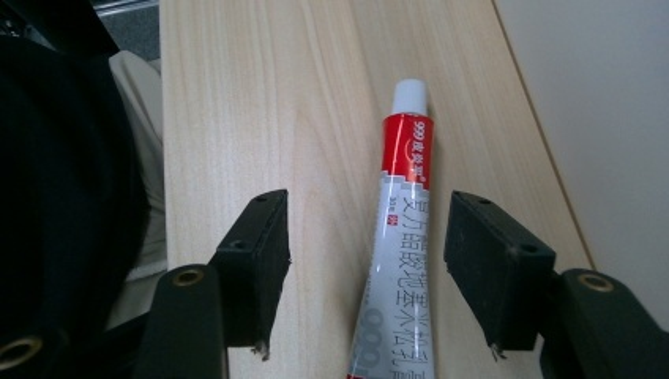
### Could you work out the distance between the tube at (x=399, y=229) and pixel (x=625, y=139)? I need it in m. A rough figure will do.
It's about 0.11 m.

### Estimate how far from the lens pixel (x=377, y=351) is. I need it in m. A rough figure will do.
0.12 m or so.

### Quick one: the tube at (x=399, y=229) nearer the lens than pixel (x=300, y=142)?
Yes

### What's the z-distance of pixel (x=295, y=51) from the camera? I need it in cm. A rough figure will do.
That's 18 cm.

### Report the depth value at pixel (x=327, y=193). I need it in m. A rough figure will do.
0.15 m, roughly.

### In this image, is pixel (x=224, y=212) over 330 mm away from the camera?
No

